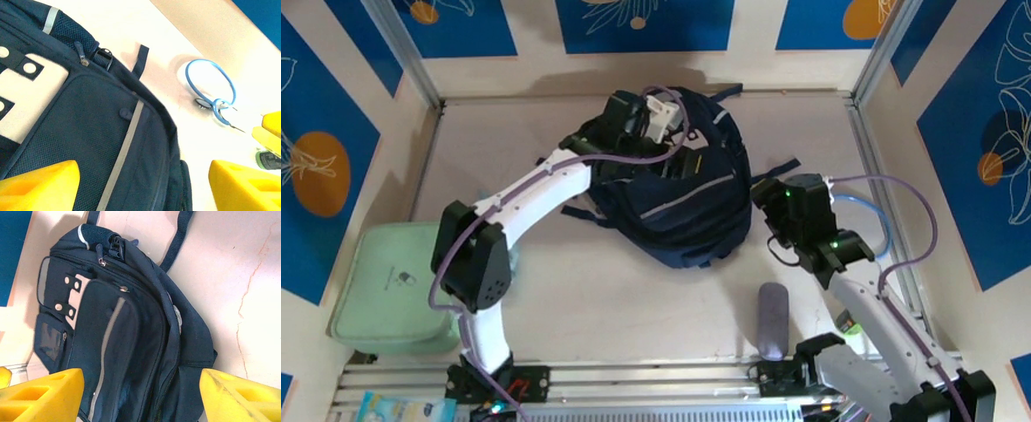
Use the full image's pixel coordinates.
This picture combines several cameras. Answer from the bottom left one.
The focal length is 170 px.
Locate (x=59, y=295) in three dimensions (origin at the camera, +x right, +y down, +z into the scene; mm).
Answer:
(-182, -46, 392)

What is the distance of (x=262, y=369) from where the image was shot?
193 millimetres

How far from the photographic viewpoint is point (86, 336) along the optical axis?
12.12 inches

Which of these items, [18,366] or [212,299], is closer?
[212,299]

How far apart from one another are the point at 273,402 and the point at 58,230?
558 mm

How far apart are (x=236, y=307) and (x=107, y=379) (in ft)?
0.675

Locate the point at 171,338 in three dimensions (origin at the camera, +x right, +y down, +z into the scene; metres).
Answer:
(0.039, 0.027, 0.208)

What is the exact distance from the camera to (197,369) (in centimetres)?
20.2

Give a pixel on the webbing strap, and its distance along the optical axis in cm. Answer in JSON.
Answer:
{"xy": [178, 237], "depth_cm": 27.8}

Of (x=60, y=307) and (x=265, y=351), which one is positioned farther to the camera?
(x=60, y=307)

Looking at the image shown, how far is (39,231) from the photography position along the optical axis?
0.449m

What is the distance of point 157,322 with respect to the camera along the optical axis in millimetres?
220

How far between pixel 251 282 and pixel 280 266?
30 millimetres

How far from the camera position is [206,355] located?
0.210 m

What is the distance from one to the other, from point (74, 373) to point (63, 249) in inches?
15.10

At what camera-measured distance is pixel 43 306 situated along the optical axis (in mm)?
433

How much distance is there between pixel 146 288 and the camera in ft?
0.792

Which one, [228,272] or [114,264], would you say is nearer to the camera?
[228,272]
